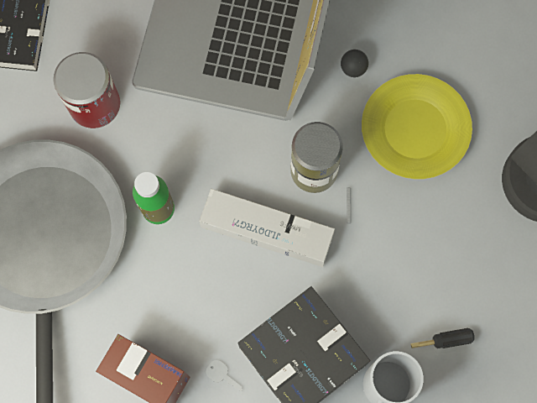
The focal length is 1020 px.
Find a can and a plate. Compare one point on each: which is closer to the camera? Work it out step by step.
Can: at (315, 157), depth ≈ 131.1 cm
Plate: at (416, 126), depth ≈ 144.4 cm
Comparison: 131.1 < 144.4
Closer to the camera: can
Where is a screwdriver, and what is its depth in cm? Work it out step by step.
Pixel: (449, 339)
Opposite edges: (411, 345), (473, 334)
Size in the image = √((473 - 411)² + (345 - 334)²) = 63 px
Physical size ≈ 8.3 cm
Depth = focal length × physical size / size in the image = 1020 × 8.3 / 63 = 134.4 cm
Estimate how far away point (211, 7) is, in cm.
148.2
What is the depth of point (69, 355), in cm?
137.3
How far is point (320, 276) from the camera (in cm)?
139.6
